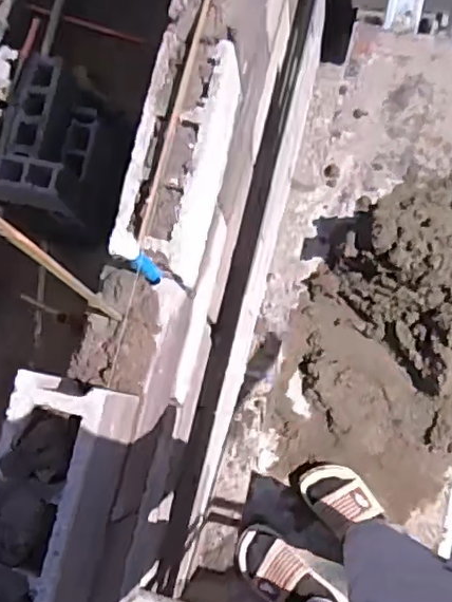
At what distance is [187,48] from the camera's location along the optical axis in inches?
41.98

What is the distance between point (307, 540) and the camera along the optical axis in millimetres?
1253

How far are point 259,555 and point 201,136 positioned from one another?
2.587 ft

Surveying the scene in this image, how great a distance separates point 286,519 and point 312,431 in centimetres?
18.7

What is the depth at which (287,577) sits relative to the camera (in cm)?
118.1

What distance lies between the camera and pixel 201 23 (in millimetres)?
1068

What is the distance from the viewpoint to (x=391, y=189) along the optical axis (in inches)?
52.71

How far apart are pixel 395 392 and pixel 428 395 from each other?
6.2 cm

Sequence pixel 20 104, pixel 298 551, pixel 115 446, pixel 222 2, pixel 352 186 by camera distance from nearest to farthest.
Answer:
pixel 115 446
pixel 222 2
pixel 298 551
pixel 352 186
pixel 20 104

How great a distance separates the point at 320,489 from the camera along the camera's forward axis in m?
1.229

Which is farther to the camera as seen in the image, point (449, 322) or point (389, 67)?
point (389, 67)

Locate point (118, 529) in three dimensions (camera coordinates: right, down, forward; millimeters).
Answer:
(-176, 376, 1009)

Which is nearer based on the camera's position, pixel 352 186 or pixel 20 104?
pixel 352 186

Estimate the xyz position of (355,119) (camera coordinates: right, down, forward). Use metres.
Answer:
(0.269, -0.376, 1.363)

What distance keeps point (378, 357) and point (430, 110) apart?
0.525 meters

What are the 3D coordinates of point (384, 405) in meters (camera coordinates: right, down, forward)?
(0.317, 0.208, 1.259)

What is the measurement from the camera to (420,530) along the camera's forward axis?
1.217 m

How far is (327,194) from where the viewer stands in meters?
1.363

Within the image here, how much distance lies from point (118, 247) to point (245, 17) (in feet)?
1.707

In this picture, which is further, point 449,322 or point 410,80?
point 410,80

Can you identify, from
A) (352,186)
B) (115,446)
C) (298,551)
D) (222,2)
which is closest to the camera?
(115,446)

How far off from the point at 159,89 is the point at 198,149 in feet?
0.395

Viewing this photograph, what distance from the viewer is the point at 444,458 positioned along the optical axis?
1.235 meters
